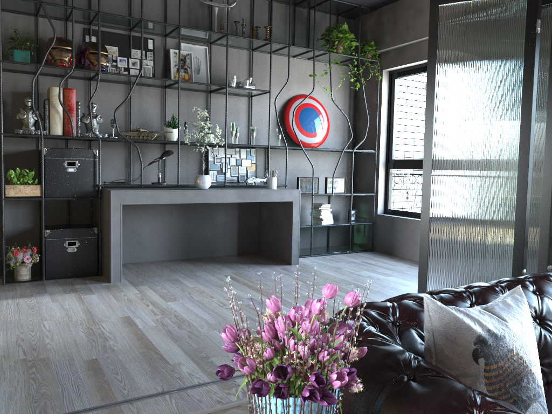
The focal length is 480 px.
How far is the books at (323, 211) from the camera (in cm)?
638.4
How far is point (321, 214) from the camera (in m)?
6.366
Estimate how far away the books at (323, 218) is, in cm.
638.4
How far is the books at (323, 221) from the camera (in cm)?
638.5
